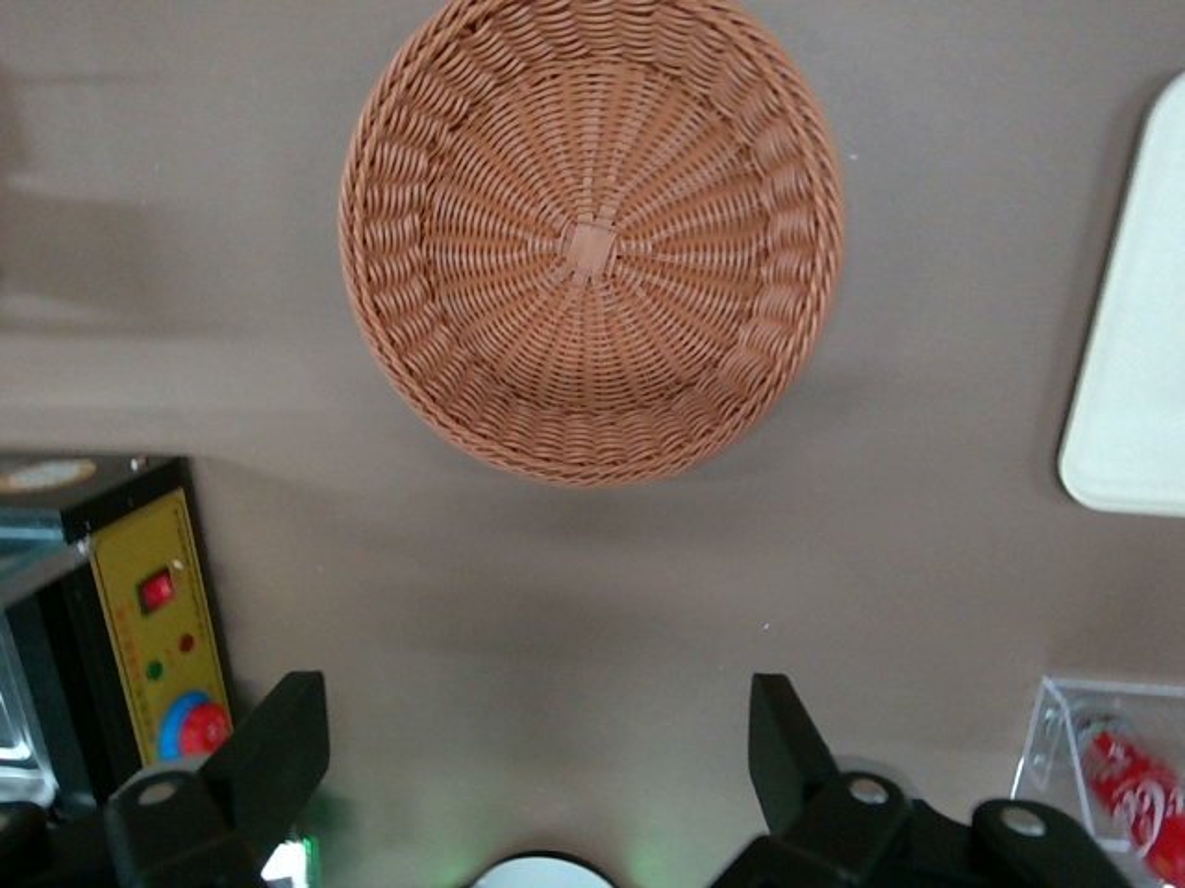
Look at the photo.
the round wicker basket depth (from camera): 45.6 cm
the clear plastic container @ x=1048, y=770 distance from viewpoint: 53.9 cm
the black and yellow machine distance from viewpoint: 47.2 cm
